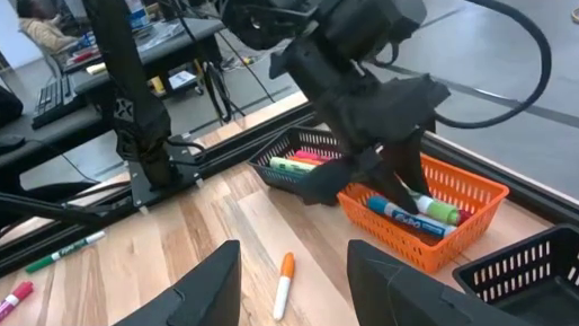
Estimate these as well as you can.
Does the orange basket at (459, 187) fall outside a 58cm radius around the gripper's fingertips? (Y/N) N
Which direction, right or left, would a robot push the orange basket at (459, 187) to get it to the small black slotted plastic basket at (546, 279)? Right
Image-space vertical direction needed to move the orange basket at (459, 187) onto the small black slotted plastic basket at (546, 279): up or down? Down
